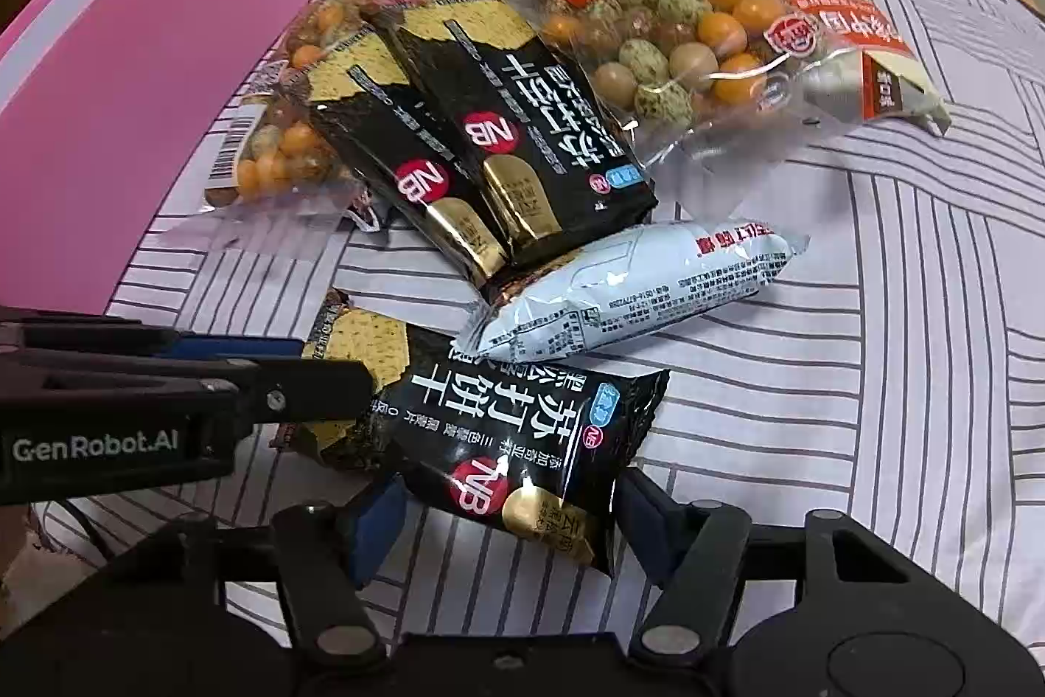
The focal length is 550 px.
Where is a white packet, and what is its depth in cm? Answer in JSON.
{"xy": [633, 296], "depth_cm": 14.4}
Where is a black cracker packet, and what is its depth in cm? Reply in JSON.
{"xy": [515, 422], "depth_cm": 15.3}
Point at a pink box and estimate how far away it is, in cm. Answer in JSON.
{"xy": [110, 105], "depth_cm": 18.4}
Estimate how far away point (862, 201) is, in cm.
17.3
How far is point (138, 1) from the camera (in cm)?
17.2
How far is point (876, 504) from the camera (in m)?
0.14
